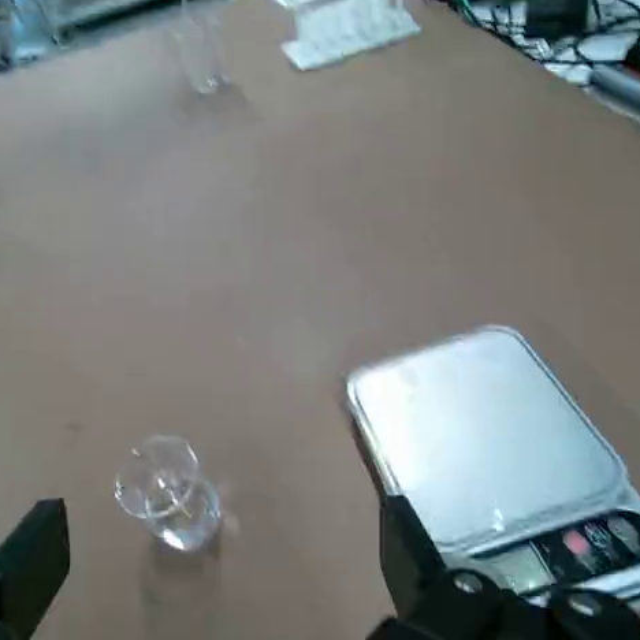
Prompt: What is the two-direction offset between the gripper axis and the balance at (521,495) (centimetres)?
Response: 17.6 cm right; 8.1 cm down

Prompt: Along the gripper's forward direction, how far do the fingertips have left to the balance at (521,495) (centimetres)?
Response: 17.1 cm

